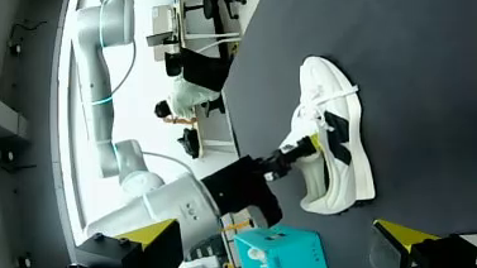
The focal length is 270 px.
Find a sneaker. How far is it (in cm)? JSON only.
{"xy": [337, 173], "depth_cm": 41.8}
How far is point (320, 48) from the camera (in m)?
0.523
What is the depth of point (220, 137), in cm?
330.3
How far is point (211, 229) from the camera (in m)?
0.331
